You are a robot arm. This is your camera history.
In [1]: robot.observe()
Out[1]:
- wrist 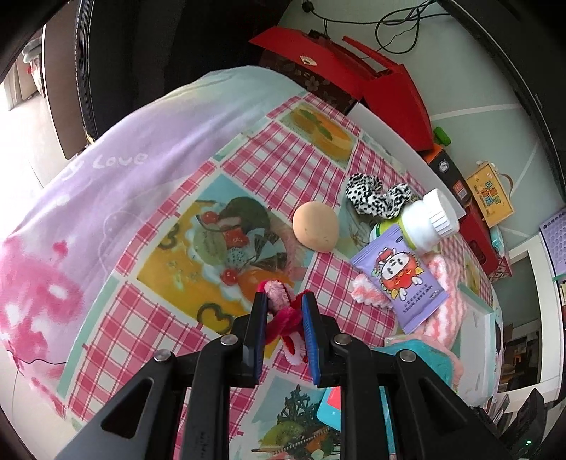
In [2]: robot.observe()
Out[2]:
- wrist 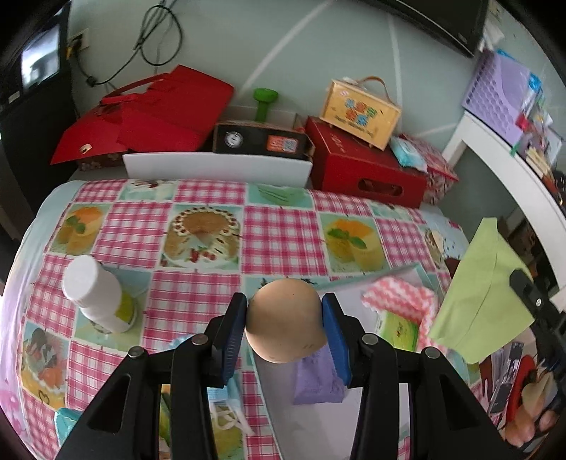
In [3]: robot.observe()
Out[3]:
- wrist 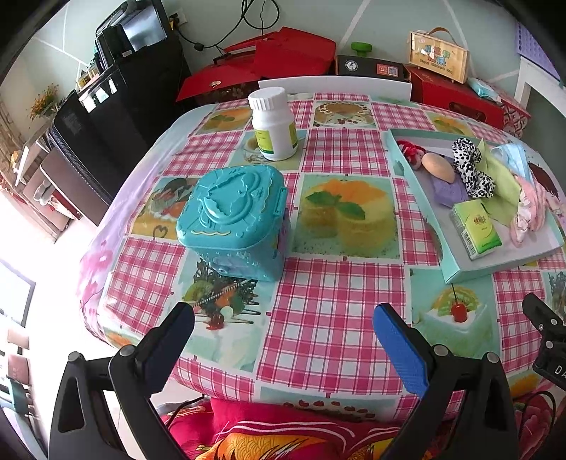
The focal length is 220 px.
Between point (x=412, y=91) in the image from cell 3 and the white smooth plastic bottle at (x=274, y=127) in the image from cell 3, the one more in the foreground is the white smooth plastic bottle at (x=274, y=127) in the image from cell 3.
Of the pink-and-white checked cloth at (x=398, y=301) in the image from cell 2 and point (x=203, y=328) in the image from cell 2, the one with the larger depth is the pink-and-white checked cloth at (x=398, y=301) in the image from cell 2.
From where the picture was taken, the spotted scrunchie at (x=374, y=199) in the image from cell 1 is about 21.3 centimetres away.
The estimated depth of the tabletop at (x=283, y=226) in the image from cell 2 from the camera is 34.4 centimetres.
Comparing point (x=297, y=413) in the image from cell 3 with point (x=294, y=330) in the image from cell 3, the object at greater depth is point (x=294, y=330) in the image from cell 3.
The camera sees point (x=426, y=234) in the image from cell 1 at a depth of 18.3 centimetres.
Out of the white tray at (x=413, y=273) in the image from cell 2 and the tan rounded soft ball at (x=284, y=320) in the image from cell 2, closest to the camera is the tan rounded soft ball.
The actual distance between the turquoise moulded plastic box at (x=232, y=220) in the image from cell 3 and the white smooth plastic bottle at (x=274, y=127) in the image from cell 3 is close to 17.7 centimetres.
